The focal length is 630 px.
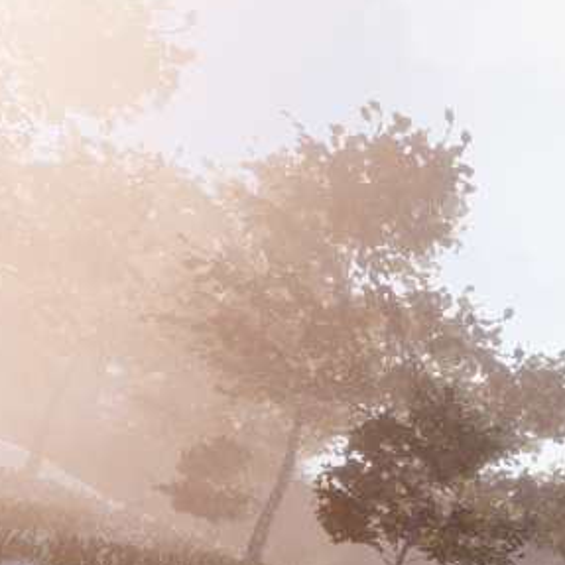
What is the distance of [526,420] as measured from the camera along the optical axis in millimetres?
39407

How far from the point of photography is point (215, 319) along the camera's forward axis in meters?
29.1

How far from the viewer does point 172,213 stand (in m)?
61.3

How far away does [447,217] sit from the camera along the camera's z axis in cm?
3822

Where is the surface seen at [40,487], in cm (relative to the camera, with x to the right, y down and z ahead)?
(-2075, 1836, 5780)

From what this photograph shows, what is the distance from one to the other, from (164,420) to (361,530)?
40.1m

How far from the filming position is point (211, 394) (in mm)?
59014

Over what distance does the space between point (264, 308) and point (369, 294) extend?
551 centimetres

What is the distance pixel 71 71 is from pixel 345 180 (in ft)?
73.2

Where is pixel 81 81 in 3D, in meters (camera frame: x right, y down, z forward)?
(-13.54, -13.67, 51.38)

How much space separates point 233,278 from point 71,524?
1674cm

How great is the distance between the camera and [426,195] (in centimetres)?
3685

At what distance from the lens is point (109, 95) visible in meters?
51.4

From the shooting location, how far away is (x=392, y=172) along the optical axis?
122ft

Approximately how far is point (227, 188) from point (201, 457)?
24.8m

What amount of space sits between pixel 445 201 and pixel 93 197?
905 inches

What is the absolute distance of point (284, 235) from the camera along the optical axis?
3795 cm

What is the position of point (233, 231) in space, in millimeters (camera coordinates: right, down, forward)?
(-3621, -3912, 56508)
